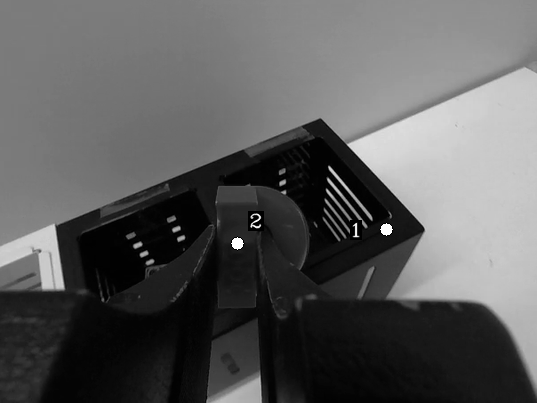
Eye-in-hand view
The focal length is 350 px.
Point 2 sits 2.2 centimeters from the gripper's fingertips.
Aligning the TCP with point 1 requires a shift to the right.
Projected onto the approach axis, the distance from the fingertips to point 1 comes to 2.3 centimeters.
